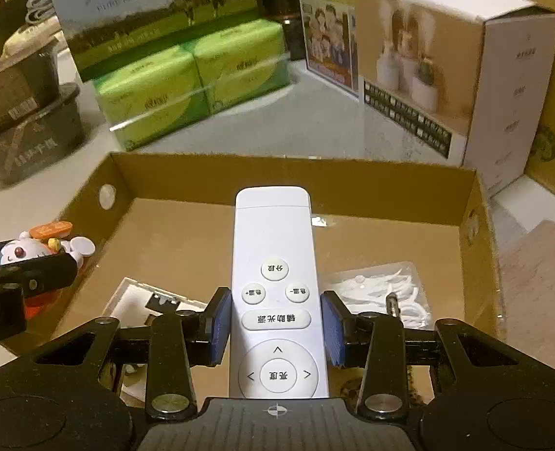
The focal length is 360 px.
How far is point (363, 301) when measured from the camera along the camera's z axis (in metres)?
0.22

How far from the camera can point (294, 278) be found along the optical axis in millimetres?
141

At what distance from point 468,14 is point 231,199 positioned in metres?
0.25

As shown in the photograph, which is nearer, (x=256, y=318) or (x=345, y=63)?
(x=256, y=318)

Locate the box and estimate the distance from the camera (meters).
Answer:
(277, 176), 0.295 meters

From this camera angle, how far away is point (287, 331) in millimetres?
128

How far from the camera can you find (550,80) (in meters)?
0.24

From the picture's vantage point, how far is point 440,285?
251mm

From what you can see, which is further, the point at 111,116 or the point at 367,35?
the point at 111,116

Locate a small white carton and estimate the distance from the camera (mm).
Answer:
(153,300), 275 mm

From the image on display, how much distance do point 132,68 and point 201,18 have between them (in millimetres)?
116

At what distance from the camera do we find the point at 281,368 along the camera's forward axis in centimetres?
12.0

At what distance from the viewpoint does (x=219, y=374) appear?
229 millimetres

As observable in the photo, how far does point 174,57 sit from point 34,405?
0.44m

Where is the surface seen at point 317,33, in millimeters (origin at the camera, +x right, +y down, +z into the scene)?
(56, -265, 454)

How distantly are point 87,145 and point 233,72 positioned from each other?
0.24m

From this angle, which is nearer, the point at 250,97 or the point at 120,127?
the point at 120,127

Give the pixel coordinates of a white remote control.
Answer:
(275, 288)

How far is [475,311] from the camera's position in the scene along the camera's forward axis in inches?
8.05

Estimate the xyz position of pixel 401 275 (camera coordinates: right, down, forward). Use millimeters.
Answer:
(82, 34, 232)
